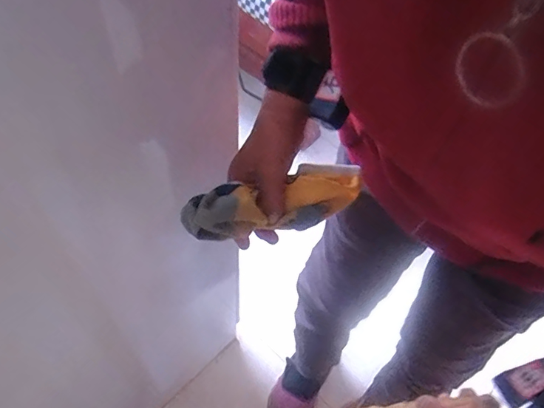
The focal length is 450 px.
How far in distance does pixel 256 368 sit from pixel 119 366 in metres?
0.327

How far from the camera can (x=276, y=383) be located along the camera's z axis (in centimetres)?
99.7

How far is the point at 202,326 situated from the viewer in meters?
1.027

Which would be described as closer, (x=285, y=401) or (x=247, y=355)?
(x=285, y=401)

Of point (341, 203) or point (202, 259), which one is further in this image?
point (202, 259)

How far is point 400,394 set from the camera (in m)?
0.906

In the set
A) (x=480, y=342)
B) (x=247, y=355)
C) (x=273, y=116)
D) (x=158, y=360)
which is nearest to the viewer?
(x=273, y=116)

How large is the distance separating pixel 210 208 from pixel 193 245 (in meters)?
0.609

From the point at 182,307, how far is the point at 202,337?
0.321 ft

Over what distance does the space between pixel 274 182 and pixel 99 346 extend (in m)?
0.581

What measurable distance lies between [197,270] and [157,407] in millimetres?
299

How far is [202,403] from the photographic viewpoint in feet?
3.259

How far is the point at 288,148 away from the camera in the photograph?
0.420m

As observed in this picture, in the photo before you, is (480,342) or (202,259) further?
(202,259)

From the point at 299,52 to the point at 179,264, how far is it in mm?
660

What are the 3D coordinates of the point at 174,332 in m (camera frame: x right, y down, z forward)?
(-0.210, 0.278, 0.971)

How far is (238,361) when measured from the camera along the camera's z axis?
105.3cm

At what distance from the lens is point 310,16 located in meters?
0.382

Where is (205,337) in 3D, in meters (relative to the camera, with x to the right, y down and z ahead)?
(-0.152, 0.306, 1.032)

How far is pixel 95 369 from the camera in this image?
2.696 feet

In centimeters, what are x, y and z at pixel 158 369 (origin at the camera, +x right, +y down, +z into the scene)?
(-23.8, 34.8, 94.3)

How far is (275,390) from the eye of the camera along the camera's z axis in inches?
38.75

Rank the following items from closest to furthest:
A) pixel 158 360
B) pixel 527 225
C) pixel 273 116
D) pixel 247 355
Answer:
pixel 527 225, pixel 273 116, pixel 158 360, pixel 247 355
